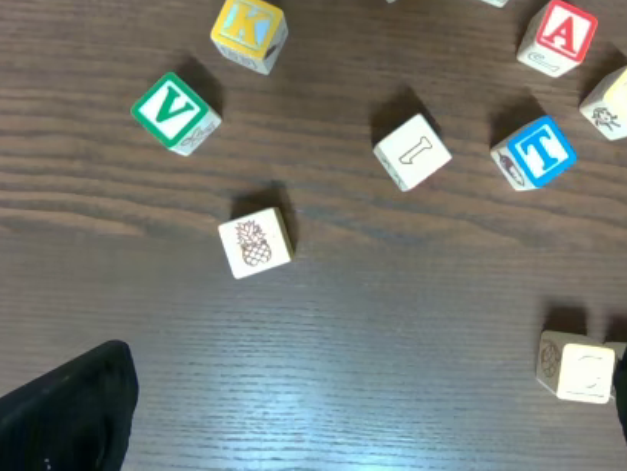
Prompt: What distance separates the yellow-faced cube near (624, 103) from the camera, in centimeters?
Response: Somewhere near 27.8 cm.

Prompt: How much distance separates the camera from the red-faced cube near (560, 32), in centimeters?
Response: About 27.7 cm.

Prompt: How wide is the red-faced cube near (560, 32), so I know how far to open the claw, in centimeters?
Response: Around 3.4 cm across.

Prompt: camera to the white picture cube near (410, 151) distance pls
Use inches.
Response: The camera is 10.5 in from the white picture cube near (410, 151).

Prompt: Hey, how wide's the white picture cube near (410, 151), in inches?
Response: I'd estimate 1.3 in.

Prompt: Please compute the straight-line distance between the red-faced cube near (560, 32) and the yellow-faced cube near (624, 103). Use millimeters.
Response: I get 54 mm.

